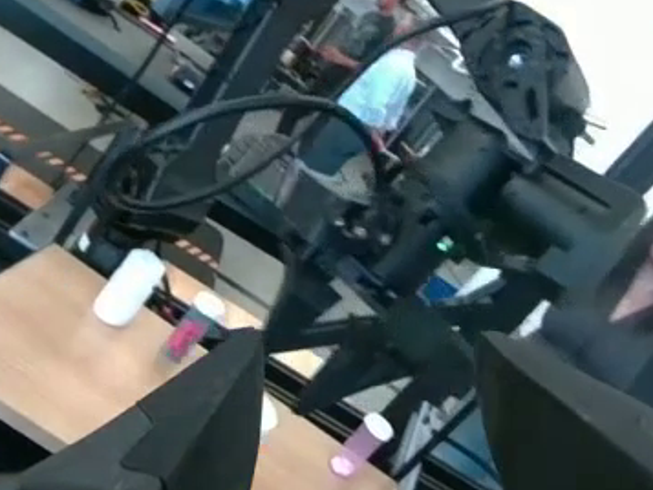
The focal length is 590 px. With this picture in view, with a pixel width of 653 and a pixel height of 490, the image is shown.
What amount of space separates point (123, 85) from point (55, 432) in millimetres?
571

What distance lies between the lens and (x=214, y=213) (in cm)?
92.7

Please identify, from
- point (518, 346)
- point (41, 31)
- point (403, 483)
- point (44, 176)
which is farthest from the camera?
point (41, 31)

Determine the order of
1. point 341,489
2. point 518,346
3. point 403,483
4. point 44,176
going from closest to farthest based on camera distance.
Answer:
point 518,346, point 341,489, point 403,483, point 44,176

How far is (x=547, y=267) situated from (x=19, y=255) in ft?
1.494

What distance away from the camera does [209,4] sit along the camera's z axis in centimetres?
77.2

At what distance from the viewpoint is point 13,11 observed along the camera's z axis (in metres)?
0.763

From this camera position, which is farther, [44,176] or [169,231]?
[44,176]

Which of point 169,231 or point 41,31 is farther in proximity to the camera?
point 41,31

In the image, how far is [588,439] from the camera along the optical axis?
69mm

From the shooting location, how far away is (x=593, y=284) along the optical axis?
1.041ft

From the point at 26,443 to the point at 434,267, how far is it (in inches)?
11.57

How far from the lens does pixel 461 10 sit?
406mm

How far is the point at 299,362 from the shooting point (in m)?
0.714

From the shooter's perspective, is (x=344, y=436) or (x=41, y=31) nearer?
(x=344, y=436)

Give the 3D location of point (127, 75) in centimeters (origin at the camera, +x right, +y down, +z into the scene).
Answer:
(-27.2, -23.0, 80.3)

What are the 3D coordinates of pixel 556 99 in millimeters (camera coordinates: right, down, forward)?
(135, -85, 349)

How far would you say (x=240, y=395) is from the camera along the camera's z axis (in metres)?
0.084

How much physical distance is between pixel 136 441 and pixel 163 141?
1.582 feet

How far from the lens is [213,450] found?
0.237 ft

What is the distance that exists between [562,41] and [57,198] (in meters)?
0.518

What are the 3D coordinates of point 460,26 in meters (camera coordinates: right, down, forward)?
(0.089, -0.147, 0.400)

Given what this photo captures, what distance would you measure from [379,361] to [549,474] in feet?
0.872
